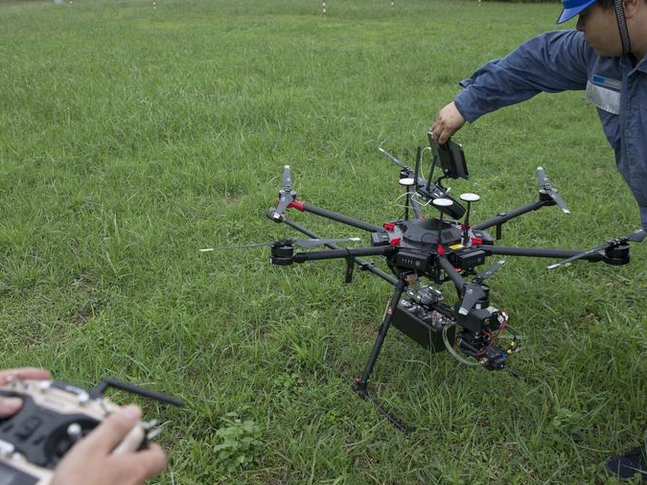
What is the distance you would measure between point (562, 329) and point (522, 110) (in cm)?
438

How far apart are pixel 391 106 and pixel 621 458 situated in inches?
202

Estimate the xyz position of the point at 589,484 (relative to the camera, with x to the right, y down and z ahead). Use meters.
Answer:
(1.04, 0.95, 2.39)

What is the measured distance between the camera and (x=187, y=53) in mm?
10183

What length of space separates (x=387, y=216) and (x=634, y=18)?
95.9 inches

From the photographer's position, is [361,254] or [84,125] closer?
[361,254]

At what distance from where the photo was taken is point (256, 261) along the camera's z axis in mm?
3807

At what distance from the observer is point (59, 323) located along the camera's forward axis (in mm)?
3253

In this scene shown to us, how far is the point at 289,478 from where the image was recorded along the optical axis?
2.37 m

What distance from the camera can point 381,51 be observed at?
1026cm

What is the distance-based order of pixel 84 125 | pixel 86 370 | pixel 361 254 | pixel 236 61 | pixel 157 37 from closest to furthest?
pixel 361 254 → pixel 86 370 → pixel 84 125 → pixel 236 61 → pixel 157 37

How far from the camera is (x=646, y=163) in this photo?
7.21ft

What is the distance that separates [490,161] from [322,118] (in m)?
1.87

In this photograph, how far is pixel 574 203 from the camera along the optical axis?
4645 mm

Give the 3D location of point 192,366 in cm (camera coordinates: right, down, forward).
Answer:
(-66, 62, 293)

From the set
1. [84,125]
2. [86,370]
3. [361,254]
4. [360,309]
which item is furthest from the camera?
[84,125]

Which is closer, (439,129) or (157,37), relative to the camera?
(439,129)

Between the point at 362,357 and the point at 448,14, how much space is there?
52.2ft

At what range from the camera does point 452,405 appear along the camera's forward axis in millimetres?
2695

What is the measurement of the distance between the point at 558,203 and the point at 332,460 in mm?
1427

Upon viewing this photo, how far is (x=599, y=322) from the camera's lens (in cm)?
334

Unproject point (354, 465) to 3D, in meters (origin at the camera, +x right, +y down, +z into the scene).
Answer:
(0.12, 0.92, 2.44)

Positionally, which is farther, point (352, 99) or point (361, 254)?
point (352, 99)
